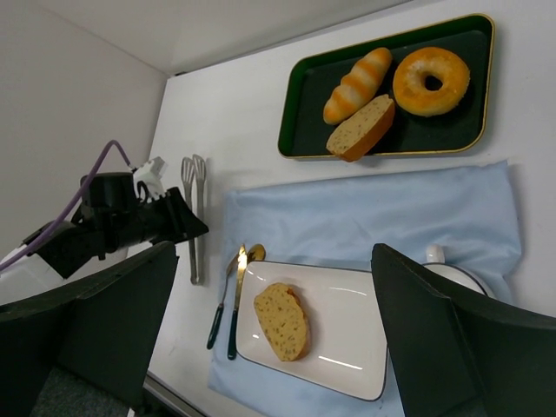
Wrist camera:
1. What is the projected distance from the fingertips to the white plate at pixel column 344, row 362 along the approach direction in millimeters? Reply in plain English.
48 millimetres from the fingertips.
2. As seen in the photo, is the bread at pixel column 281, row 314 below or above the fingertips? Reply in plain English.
In the photo, the bread at pixel column 281, row 314 is below the fingertips.
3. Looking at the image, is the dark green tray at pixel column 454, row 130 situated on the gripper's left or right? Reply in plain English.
Right, no doubt.
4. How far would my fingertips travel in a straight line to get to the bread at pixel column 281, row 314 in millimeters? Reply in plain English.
Looks like 377 millimetres.
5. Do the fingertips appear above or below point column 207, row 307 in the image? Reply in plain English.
In the image, the fingertips are above point column 207, row 307.
